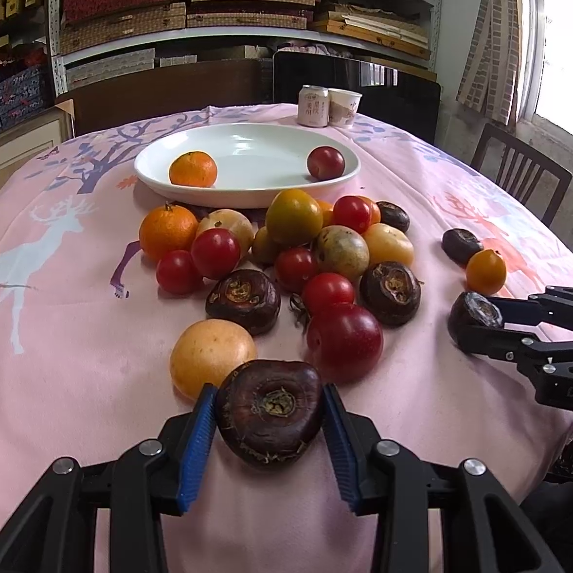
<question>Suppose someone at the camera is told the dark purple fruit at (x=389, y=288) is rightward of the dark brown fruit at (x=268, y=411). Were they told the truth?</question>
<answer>Yes</answer>
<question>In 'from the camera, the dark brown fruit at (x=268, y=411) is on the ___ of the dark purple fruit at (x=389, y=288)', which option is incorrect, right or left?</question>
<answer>Right</answer>
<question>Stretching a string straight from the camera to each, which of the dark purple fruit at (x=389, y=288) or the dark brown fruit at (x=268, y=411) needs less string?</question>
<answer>The dark brown fruit</answer>
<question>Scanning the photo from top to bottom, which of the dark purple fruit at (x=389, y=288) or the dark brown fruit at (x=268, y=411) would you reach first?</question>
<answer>The dark purple fruit</answer>
